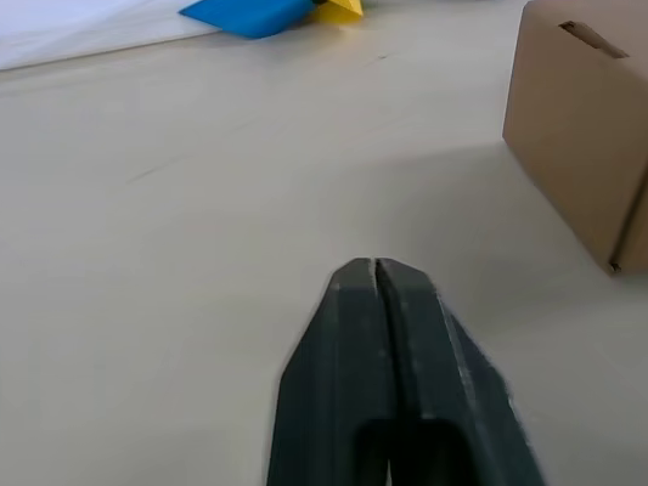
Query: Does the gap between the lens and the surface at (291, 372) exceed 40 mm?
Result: yes
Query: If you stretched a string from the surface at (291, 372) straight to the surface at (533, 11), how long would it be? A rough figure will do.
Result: roughly 165 mm
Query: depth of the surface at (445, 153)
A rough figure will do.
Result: roughly 199 mm
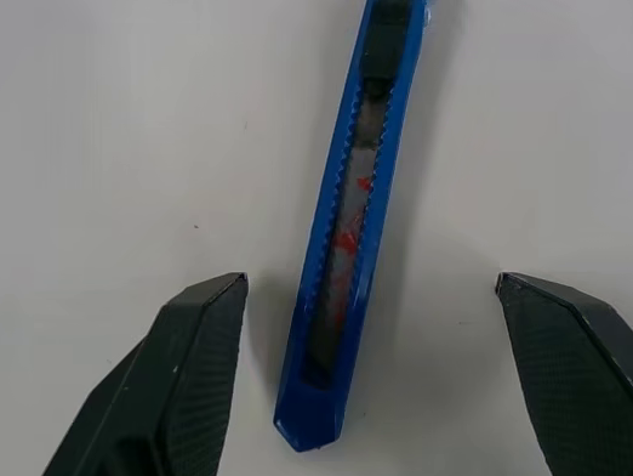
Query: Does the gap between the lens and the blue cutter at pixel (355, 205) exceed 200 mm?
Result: no
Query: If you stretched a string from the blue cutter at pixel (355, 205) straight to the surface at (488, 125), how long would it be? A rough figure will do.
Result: roughly 34 mm
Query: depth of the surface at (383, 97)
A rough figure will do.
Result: roughly 104 mm
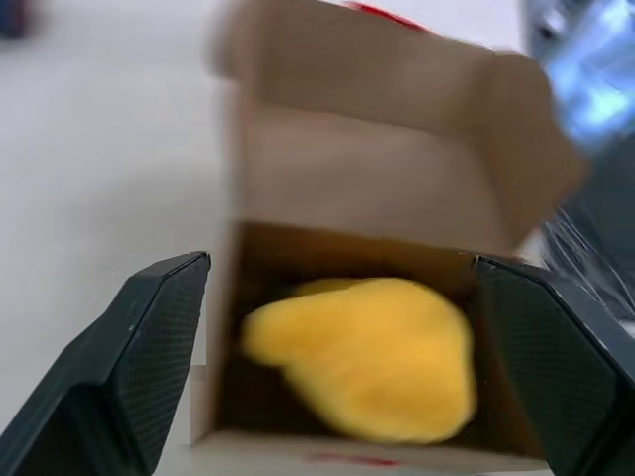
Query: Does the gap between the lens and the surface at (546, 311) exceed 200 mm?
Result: no
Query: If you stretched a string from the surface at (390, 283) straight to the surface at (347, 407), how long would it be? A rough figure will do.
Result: roughly 54 mm
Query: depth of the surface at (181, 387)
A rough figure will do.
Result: roughly 80 mm
